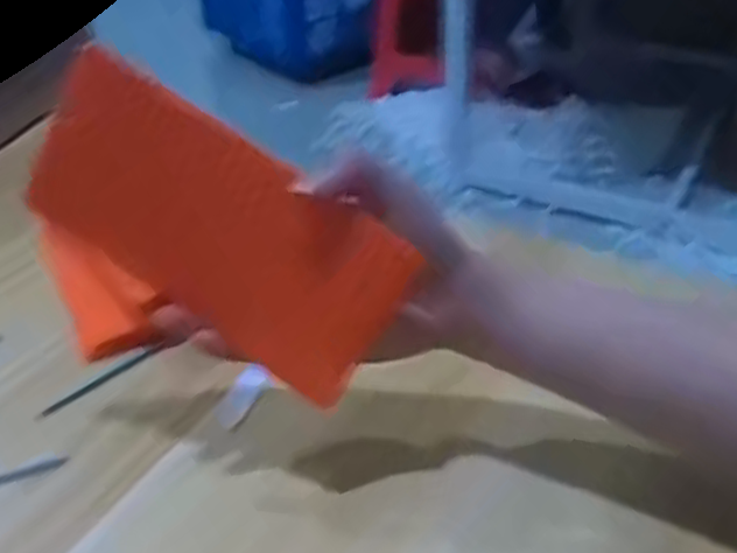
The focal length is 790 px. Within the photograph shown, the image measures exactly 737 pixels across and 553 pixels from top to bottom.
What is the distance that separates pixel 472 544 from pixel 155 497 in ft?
0.554

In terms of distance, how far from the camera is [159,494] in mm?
420

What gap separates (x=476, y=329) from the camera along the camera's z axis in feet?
1.378

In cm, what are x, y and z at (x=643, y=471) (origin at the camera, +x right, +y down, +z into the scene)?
(15.3, 10.8, 43.7)

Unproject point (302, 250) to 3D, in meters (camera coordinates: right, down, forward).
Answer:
(-0.032, -0.013, 0.384)

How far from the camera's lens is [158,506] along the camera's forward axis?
0.417m

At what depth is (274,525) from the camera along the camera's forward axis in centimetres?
41.7

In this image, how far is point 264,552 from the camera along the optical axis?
0.410m

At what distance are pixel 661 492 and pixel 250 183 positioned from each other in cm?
27.9

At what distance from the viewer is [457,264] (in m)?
0.415

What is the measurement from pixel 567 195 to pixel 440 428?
184.2 cm

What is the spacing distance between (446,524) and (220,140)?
0.228 meters

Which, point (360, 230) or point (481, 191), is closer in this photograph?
point (360, 230)

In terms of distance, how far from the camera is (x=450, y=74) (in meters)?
2.311

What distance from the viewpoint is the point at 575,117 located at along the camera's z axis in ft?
8.456

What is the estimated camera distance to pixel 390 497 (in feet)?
1.404

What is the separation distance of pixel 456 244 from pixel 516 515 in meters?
0.144

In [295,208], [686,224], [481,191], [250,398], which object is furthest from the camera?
[481,191]

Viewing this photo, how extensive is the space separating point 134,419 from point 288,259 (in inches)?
7.40

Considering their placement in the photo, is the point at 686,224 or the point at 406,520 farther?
the point at 686,224

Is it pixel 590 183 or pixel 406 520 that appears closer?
pixel 406 520

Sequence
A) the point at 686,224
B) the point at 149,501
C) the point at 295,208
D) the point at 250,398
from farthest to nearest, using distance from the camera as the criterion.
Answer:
the point at 686,224, the point at 250,398, the point at 149,501, the point at 295,208

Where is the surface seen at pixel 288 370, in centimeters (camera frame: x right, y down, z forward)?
(-4.1, 4.8, 40.3)
